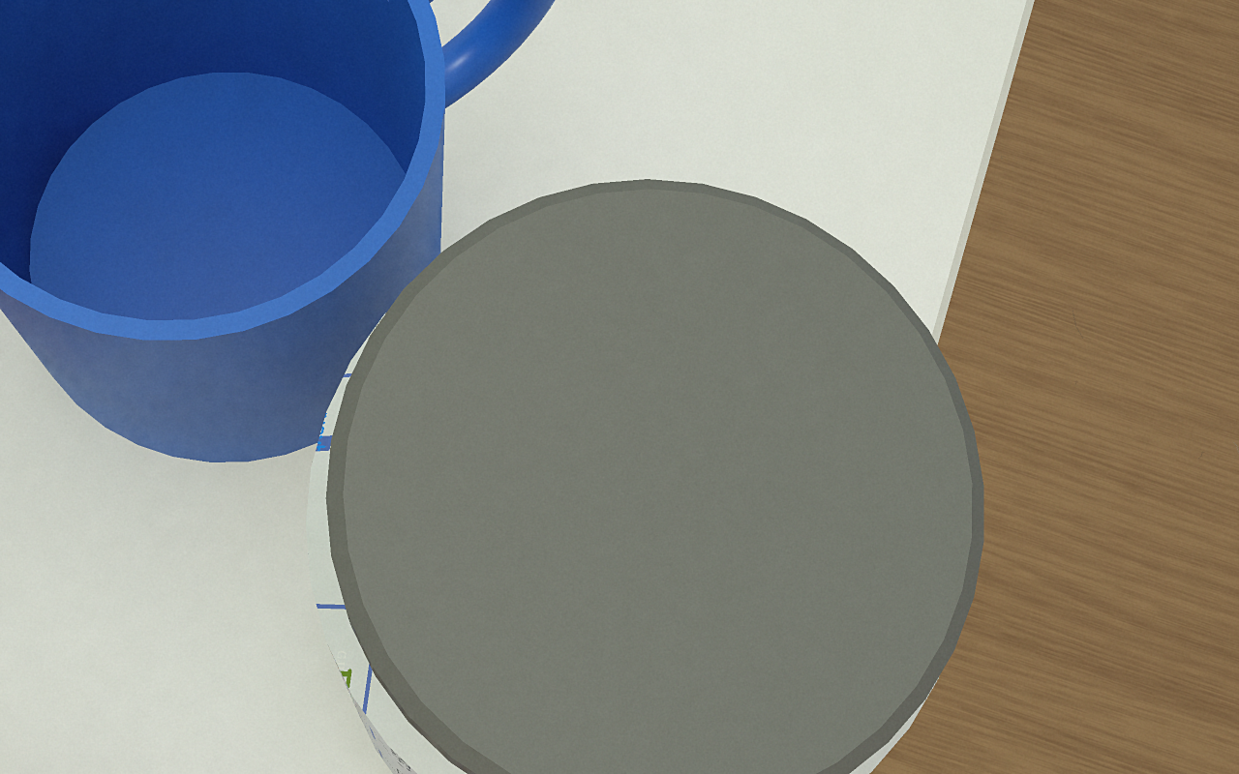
Distance, pixel <939, 613> to the jar at pixel <645, 497>?
Answer: about 4 centimetres
Say whether pixel <895, 760> is located less than 60 centimetres from the camera that shot this.
Answer: no
Can you tell how far pixel <808, 722> is from the camera?
Answer: about 21 centimetres
Has the jar at pixel <645, 497> got more than 30 centimetres of space between it and the camera?
Answer: no
